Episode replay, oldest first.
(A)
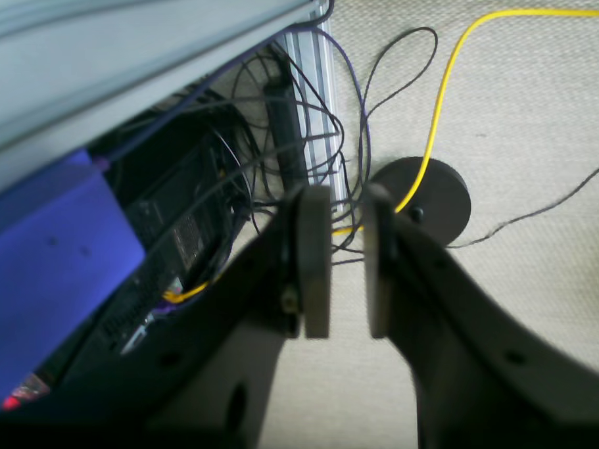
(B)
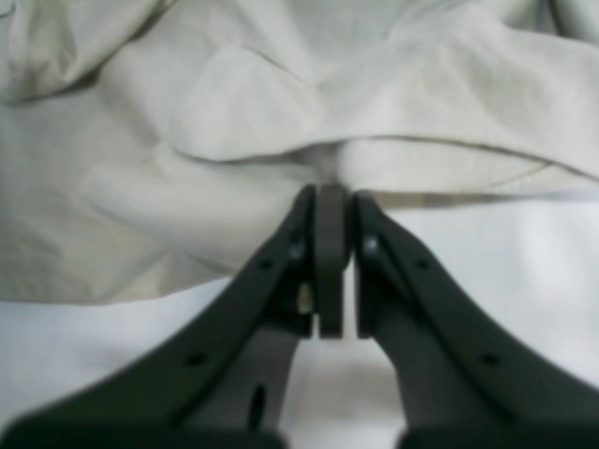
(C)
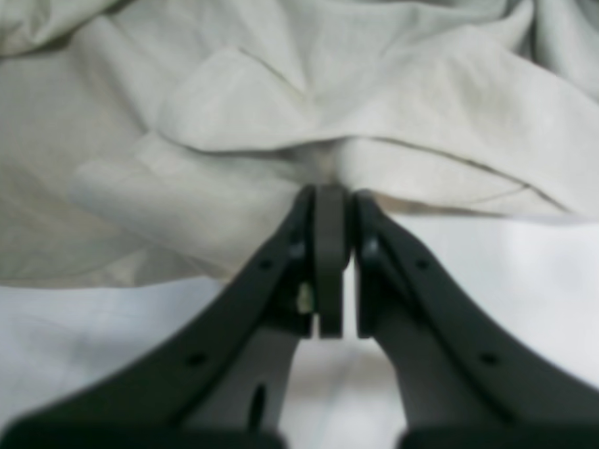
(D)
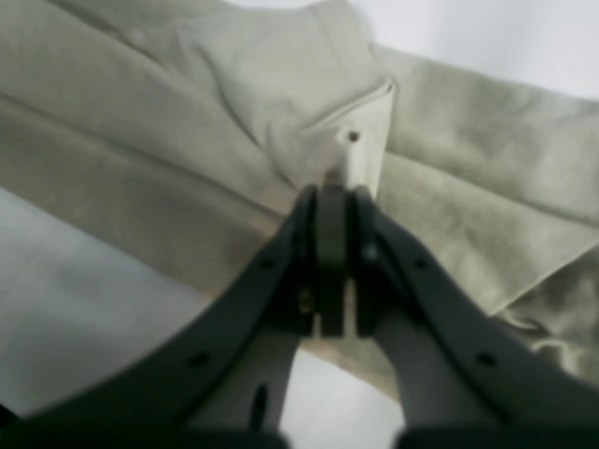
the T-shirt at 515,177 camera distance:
6.0 inches.
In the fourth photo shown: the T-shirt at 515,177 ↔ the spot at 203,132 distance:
5.8 inches.
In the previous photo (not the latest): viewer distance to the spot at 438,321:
2.5 inches.
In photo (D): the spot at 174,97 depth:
7.2 inches.
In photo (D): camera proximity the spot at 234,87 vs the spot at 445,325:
The spot at 445,325.
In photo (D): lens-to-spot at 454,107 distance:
6.7 inches.
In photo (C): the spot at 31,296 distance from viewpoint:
10.5 inches.
